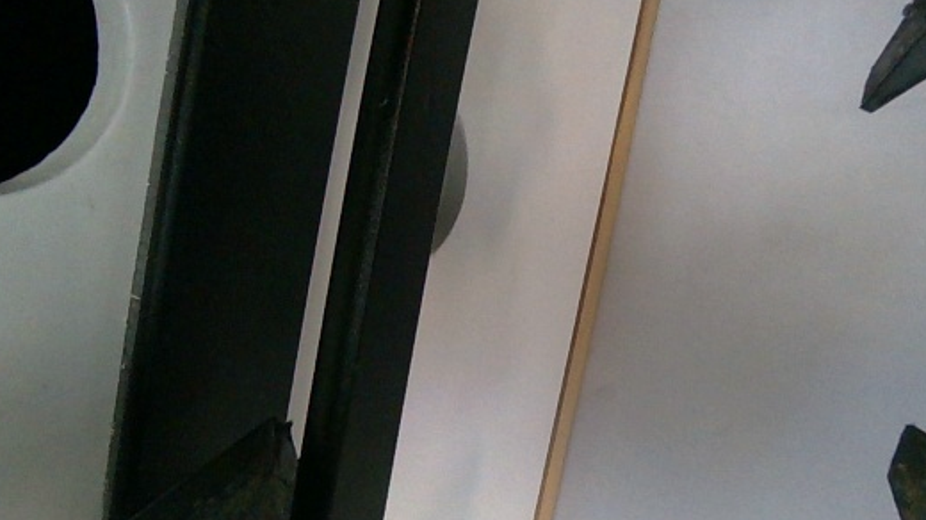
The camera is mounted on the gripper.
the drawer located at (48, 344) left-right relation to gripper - Left
